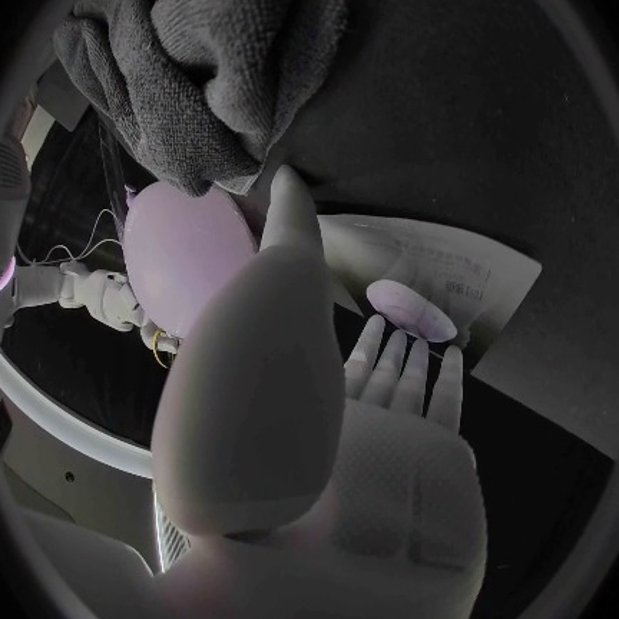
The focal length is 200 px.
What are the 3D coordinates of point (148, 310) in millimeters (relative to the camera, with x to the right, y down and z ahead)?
(-211, 2, 204)

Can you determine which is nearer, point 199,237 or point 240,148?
point 240,148

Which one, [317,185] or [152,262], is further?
[152,262]

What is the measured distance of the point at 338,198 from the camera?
0.355ft

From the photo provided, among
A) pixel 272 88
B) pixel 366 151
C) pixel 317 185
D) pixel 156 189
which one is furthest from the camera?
pixel 156 189

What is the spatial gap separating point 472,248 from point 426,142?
44 millimetres

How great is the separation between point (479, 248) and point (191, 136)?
0.392ft

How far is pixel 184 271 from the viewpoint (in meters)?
0.20

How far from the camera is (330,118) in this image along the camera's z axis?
0.06 m

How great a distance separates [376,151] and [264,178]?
0.329 ft

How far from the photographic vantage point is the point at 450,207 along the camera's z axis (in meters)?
0.06

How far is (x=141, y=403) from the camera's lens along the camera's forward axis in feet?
3.61

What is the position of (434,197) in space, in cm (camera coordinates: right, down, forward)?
(5.0, -3.6, 6.4)

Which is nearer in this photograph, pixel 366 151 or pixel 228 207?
pixel 366 151

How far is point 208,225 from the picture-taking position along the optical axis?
0.20 m

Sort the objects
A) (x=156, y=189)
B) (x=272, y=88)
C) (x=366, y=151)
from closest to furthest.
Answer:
(x=272, y=88) → (x=366, y=151) → (x=156, y=189)

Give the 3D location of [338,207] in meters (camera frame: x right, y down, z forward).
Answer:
(0.019, -0.054, 0.121)

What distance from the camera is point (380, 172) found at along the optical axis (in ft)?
0.24

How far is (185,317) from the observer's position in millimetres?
220

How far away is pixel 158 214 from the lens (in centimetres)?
17.2

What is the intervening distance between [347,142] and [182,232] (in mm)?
197

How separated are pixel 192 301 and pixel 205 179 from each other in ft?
0.57

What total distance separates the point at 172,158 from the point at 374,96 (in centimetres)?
7.5
